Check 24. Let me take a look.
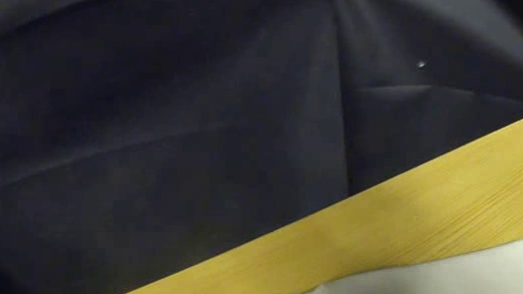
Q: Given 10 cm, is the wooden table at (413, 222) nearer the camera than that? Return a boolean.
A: False
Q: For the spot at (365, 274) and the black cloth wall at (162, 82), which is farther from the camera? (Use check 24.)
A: The black cloth wall at (162, 82) is farther.
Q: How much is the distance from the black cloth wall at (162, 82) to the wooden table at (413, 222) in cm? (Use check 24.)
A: ~49.1 cm
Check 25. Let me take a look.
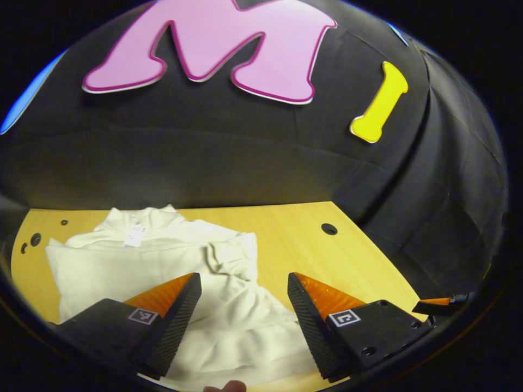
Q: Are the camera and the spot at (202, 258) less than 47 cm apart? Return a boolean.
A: True
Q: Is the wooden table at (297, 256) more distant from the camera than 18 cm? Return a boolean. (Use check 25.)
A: True
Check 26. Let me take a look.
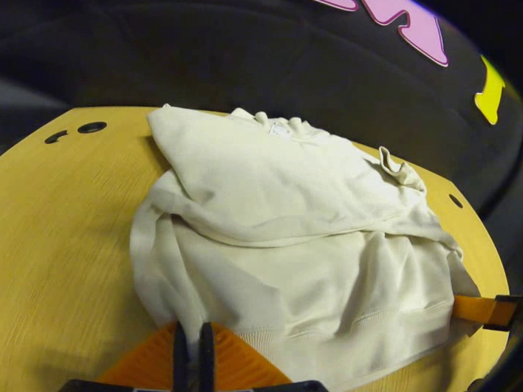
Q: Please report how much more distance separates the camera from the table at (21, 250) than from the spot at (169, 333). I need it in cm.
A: Around 2.1 cm, I think.
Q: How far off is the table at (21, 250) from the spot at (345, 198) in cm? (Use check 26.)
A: The distance is about 34.6 cm.
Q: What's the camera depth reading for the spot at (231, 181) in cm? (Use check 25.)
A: Around 36.1 cm.
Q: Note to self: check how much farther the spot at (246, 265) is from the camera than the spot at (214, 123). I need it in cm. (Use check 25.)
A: I'd say 6.9 cm.
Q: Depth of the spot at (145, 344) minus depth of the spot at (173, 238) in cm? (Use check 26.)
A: -8.1 cm.
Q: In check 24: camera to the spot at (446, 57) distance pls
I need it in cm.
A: Roughly 52.1 cm.
